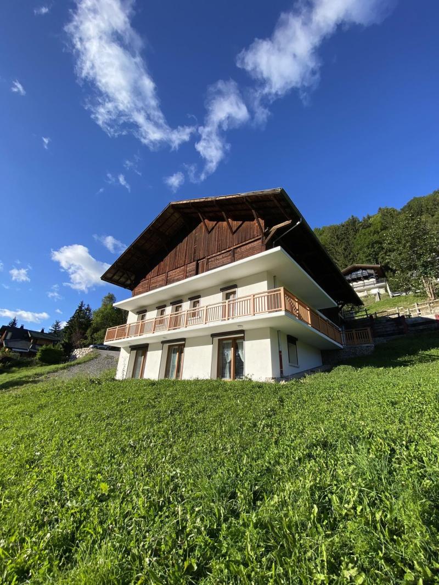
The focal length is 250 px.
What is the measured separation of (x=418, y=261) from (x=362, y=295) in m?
18.6

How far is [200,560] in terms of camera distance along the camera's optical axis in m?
2.34

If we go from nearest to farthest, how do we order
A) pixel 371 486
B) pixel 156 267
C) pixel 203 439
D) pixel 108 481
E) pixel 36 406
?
1. pixel 371 486
2. pixel 108 481
3. pixel 203 439
4. pixel 36 406
5. pixel 156 267

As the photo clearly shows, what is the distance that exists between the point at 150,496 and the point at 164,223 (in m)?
17.7

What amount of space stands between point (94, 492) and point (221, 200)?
13506 millimetres

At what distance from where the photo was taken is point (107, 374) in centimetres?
2194

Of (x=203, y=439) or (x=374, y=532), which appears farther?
(x=203, y=439)

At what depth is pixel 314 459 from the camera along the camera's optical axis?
3.57 m

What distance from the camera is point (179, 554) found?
7.95 feet

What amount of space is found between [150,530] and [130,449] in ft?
7.65

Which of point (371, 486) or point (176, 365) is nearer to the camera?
point (371, 486)

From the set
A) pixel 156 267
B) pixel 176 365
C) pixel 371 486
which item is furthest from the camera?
pixel 156 267

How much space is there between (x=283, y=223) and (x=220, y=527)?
11628mm

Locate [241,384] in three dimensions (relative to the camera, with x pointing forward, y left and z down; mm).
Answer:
(9508, -829, 3505)

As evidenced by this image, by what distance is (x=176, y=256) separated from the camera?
1848 cm

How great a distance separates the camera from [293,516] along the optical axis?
2545mm

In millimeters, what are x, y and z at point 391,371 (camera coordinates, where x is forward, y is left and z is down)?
(8875, -6141, 2840)

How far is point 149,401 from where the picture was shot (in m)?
8.14

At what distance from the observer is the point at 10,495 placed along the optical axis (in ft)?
12.4

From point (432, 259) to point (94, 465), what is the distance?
1285 inches

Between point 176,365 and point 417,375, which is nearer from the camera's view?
point 417,375

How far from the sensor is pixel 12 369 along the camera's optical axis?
94.8 feet

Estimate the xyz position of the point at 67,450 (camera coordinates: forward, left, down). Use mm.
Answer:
(5031, 3082, 3209)
